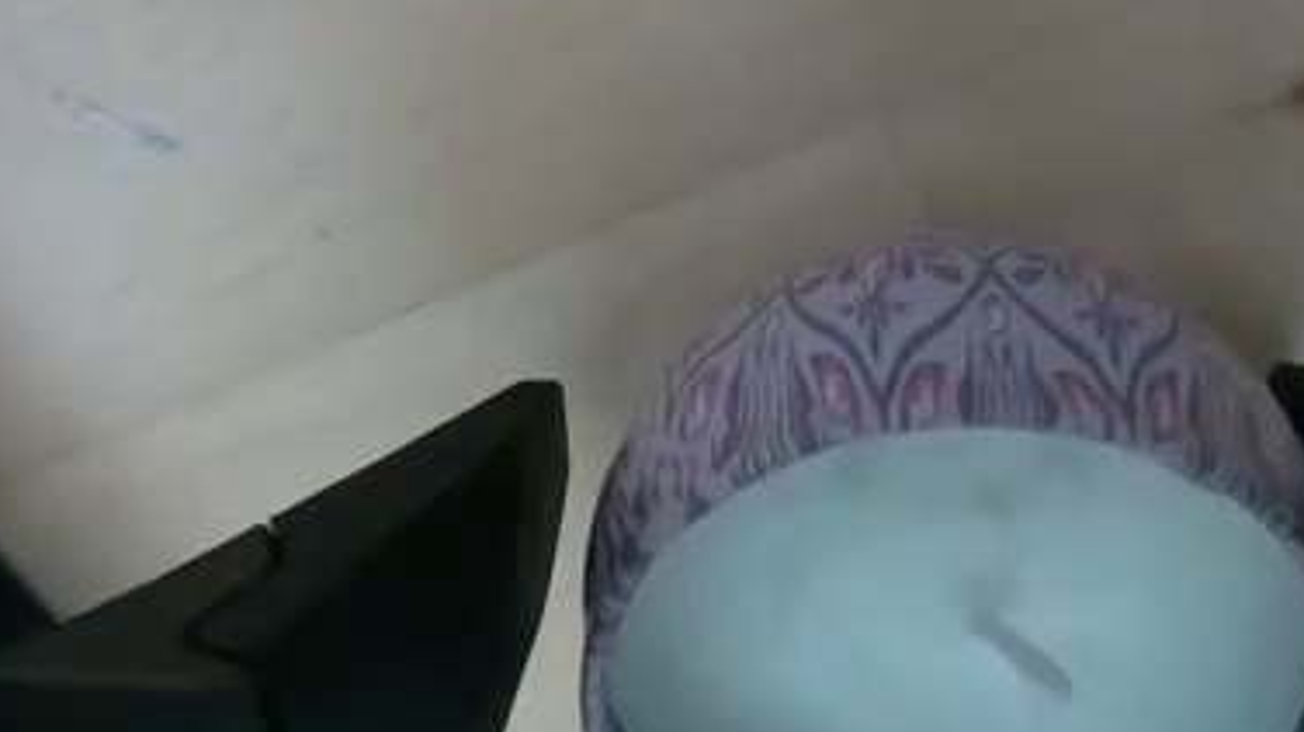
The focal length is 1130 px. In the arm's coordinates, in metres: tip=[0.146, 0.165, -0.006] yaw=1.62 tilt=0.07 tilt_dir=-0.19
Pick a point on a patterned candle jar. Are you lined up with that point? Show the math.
Patterned candle jar: at (969, 532)
Where the gripper would land: (907, 412)
Error right in the picture ≈ 0.003 m
Error up in the picture ≈ 0.006 m (as if seen from straight overhead; perspective puts the point's pixel below the landing spot)
Picture right, in the arm's axes = (cos(yaw), sin(yaw)) = (cos(1.62), sin(1.62)) = (-0.049, 0.999)
Picture up, in the arm's axes = (-sin(yaw), cos(yaw)) = (-0.999, -0.049)
Move = error right * picture right + error up * picture up = 0.003 * (-0.049, 0.999) + 0.006 * (-0.999, -0.049) = (-0.006, 0.003) m
New position = tip + move = (0.146, 0.165) + (-0.006, 0.003) = (0.140, 0.168) m
Length of the move = sqrt((-0.006)^2 + 0.003^2) = 0.007 m
Lined up (within 0.02 m)? 0.007 < 0.02, so yes
